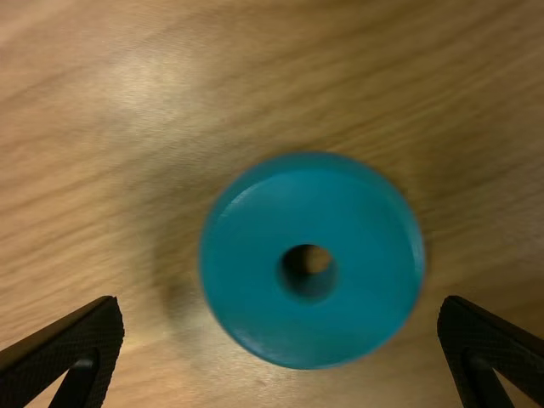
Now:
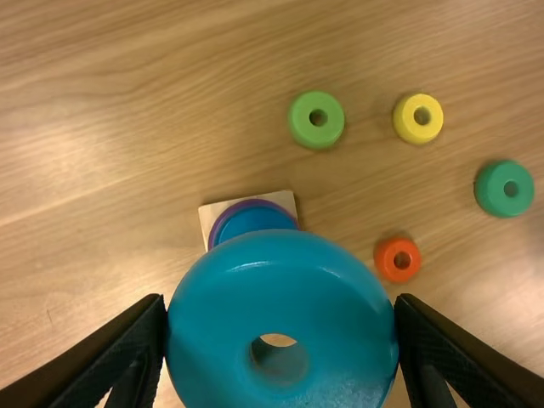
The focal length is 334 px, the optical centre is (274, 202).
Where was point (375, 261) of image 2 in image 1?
out of view
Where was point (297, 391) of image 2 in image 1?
moved
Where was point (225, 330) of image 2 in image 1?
moved
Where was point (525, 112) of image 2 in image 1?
out of view
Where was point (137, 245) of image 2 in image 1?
out of view
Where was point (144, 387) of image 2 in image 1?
on the gripper
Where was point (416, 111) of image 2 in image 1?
out of view
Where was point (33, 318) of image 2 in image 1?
out of view
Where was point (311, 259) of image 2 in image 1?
moved
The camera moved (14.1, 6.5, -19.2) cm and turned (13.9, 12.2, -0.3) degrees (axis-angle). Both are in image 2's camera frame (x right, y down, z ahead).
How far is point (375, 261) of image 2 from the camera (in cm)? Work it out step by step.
Match in image 1: out of view, so can't triangulate
Depth by eye ≈ 32.2 cm
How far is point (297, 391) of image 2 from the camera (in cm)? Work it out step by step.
Match in image 1: it moved, so can't triangulate
Depth by eye ≈ 8.2 cm
